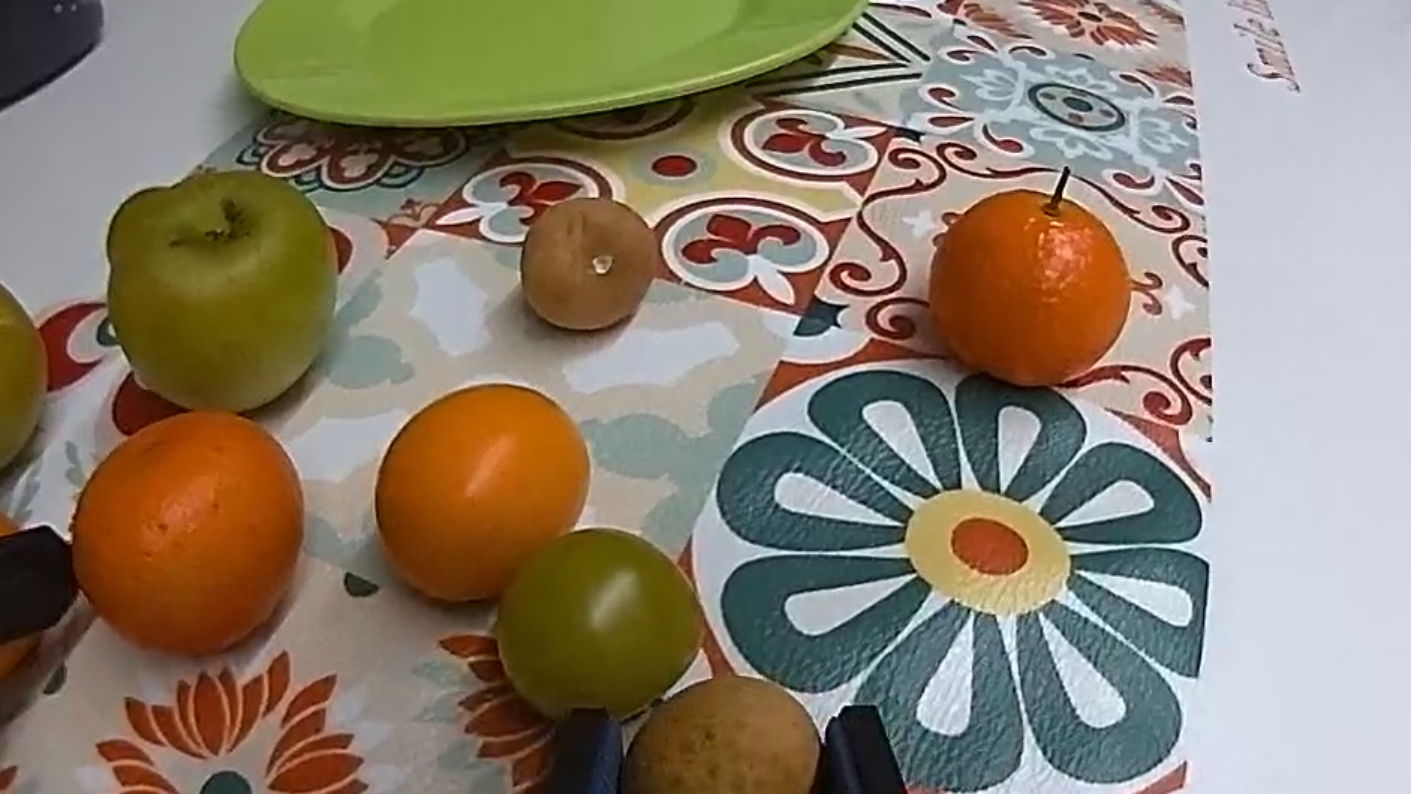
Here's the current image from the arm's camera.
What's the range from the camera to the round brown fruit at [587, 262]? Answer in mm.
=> 174 mm.
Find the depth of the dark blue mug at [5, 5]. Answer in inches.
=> 10 in.
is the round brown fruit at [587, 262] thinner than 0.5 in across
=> No.
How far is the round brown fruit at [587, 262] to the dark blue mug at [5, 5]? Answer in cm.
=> 34 cm.
